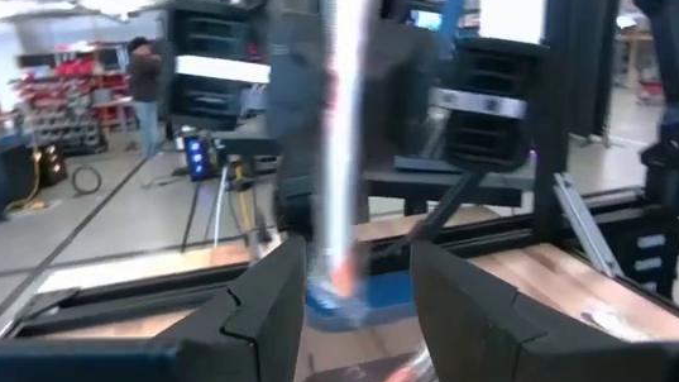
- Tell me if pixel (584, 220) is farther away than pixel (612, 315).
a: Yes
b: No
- a
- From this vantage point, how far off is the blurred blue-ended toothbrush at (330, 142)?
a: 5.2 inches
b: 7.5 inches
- a
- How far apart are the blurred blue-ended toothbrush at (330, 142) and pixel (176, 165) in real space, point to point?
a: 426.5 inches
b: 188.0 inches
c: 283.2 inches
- b
